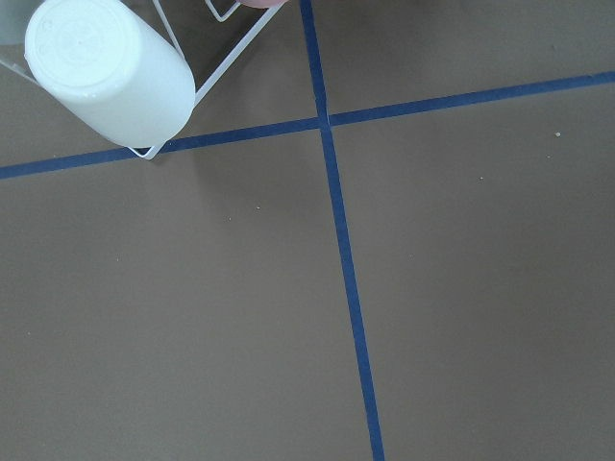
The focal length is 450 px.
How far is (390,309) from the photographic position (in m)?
0.384

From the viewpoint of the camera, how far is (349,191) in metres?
0.382

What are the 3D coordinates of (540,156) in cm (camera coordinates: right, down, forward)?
(20.0, -6.6, 38.4)

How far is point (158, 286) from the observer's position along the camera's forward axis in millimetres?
380

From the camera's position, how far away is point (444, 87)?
0.383 metres

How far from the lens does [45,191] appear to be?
378 mm

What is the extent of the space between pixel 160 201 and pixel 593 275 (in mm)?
377

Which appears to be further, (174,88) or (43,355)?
(43,355)

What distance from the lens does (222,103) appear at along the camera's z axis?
0.380 m

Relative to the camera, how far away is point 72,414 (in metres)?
0.380

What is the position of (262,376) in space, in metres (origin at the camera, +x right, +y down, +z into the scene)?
(-0.039, 0.122, 0.382)

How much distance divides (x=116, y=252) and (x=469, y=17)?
1.186ft

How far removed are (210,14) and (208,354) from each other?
0.289 meters

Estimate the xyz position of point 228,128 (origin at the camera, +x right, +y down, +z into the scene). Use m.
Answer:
(-0.068, -0.089, 0.380)

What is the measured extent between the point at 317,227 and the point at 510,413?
23.2cm

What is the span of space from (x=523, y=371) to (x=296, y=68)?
0.325m

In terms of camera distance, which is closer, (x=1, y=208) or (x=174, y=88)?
(x=174, y=88)

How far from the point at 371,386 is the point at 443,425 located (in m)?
0.071

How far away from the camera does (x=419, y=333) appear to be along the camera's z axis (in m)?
0.384

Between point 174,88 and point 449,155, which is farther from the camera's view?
point 449,155

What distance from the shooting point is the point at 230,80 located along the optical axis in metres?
0.380
